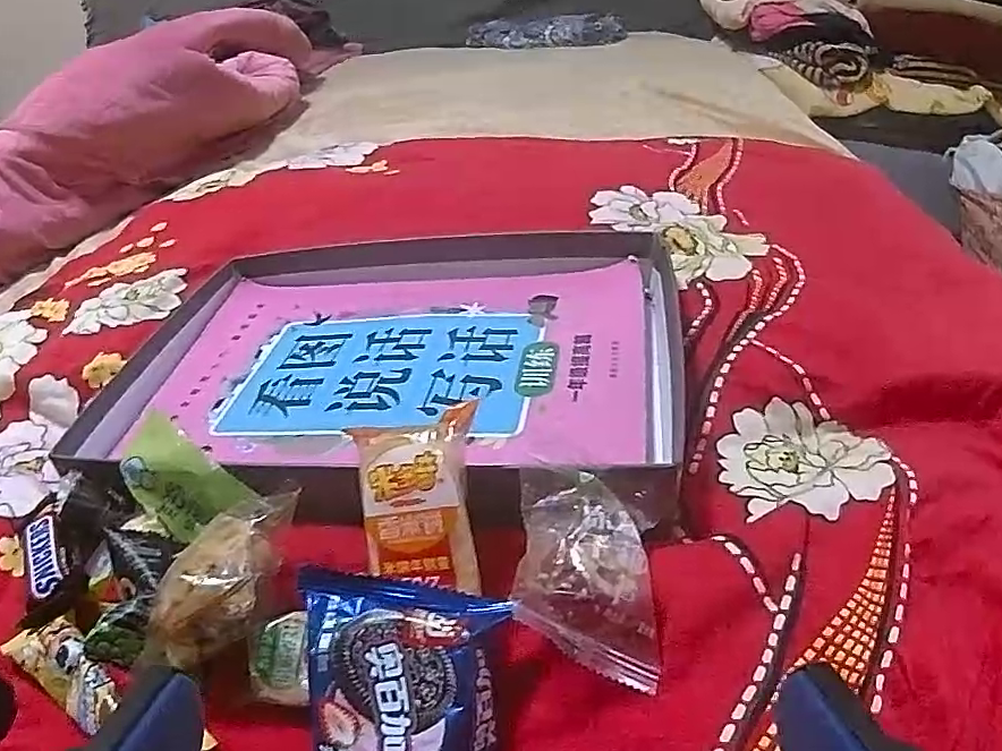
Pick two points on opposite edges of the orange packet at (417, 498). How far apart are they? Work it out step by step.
Real size ≈ 3.7 cm
Endpoints: (360, 500), (465, 497)
Apparent size = √((465 − 360)² + (500 − 497)²) = 105 px
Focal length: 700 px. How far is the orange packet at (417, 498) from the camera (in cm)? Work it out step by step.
Distance = focal length × real size / apparent size = 700 × 3.7 / 105 = 24.7 cm
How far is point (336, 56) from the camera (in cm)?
178.4
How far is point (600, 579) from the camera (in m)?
0.212
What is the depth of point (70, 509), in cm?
28.0
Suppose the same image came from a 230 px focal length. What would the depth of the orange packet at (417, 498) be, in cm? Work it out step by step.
Distance = focal length × real size / apparent size = 230 × 3.7 / 105 = 8.1 cm
